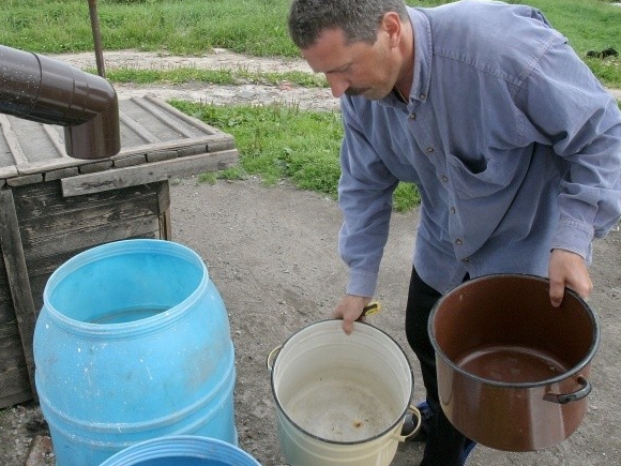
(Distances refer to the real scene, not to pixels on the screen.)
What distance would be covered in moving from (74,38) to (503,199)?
9.24 meters

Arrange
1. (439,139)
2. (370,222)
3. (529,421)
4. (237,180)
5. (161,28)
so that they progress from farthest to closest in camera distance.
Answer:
(161,28) → (237,180) → (370,222) → (439,139) → (529,421)

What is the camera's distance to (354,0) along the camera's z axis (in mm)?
1678

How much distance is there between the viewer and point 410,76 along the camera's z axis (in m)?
1.94

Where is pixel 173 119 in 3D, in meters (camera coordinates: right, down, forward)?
(-0.71, -0.59, 3.23)

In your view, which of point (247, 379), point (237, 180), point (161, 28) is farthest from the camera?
point (161, 28)

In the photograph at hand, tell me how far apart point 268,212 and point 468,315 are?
3.16 metres

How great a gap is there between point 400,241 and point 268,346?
5.28 ft

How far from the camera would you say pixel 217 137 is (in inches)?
113

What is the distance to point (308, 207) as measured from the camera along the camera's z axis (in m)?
5.21

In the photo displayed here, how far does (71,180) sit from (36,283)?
1.84ft

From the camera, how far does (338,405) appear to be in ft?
8.19

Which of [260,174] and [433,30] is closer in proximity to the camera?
[433,30]

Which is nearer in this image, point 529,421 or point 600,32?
point 529,421

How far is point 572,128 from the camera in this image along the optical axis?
179 centimetres

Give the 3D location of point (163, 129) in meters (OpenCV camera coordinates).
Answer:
(-0.73, -0.51, 3.08)

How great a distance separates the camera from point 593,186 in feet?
5.93

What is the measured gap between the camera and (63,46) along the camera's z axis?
944 cm

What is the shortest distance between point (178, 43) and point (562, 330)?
927 cm

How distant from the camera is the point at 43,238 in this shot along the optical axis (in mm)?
2698

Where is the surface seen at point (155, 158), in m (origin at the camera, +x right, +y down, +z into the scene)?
(-0.67, -0.32, 2.69)

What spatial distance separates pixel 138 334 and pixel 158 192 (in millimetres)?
1214

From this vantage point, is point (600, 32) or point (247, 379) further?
point (600, 32)
